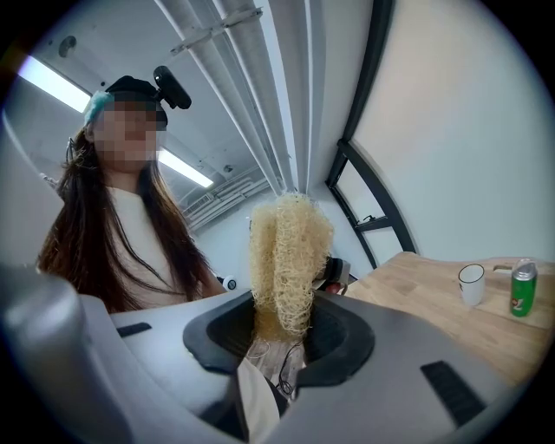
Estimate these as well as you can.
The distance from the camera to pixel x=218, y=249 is 9.6ft.
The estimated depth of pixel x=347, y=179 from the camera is 4.8ft.
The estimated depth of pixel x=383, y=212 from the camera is 3.3ft.
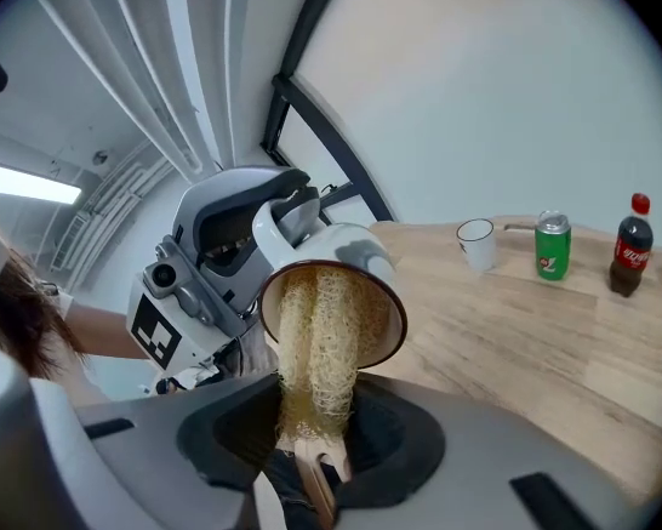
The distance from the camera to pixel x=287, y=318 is 0.3ft.
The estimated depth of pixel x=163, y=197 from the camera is 6.1ft.
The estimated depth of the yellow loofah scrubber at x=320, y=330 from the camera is 0.3ft.
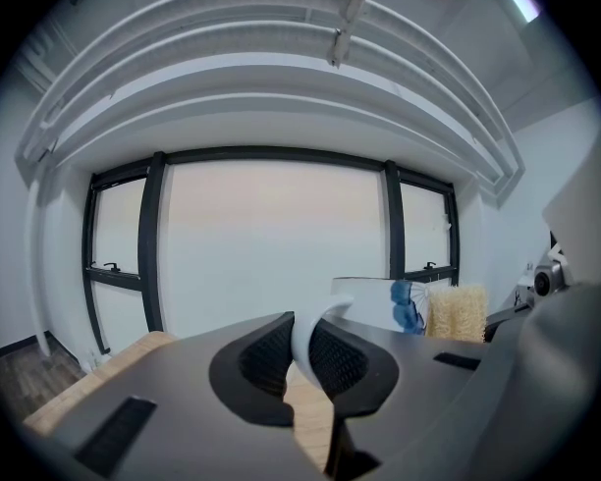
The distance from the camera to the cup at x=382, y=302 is 0.3ft.
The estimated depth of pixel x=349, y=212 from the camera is 3.2ft.
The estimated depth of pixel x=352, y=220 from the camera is 3.2ft.
